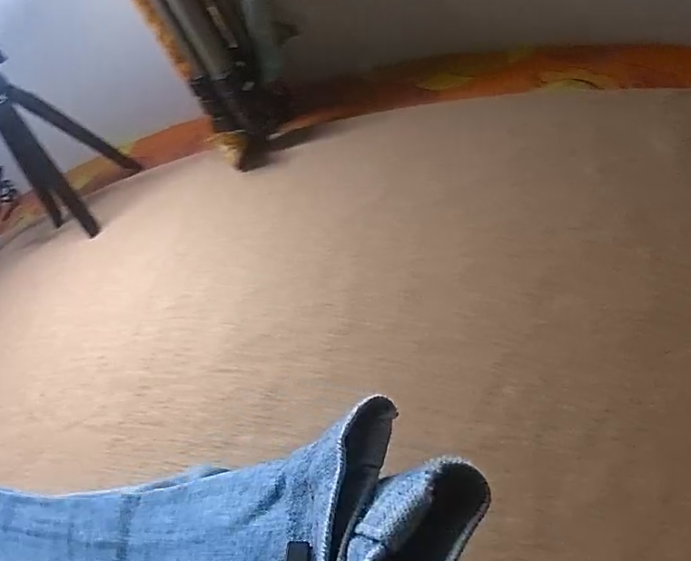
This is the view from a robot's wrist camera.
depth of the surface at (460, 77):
16.3 in
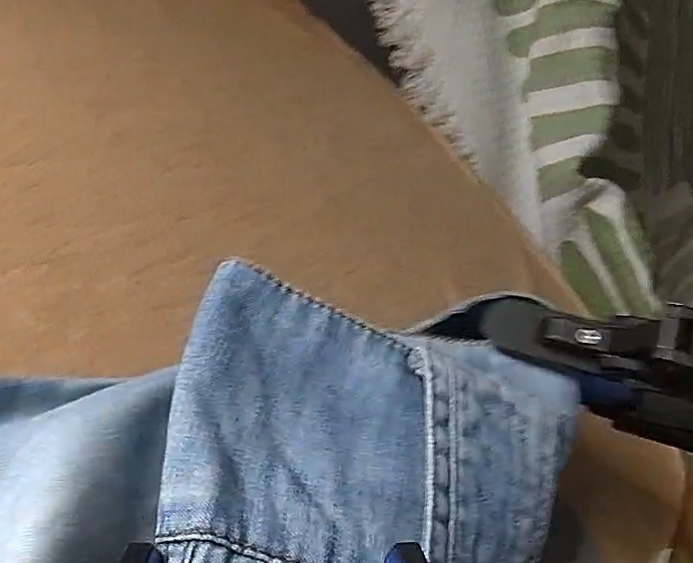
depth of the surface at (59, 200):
9.2 in
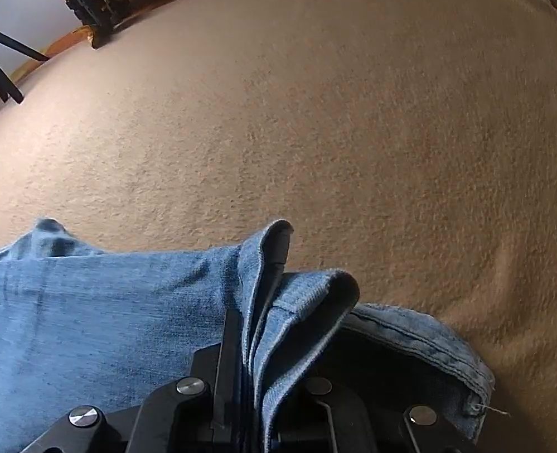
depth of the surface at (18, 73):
16.3 in
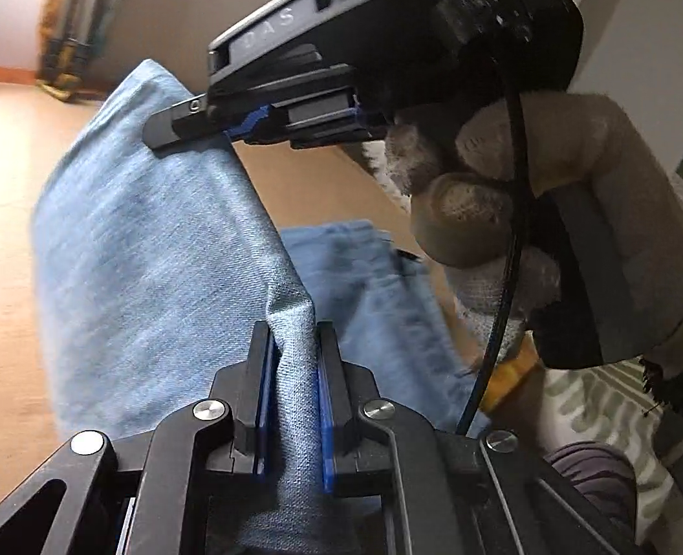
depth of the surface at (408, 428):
3.0 in
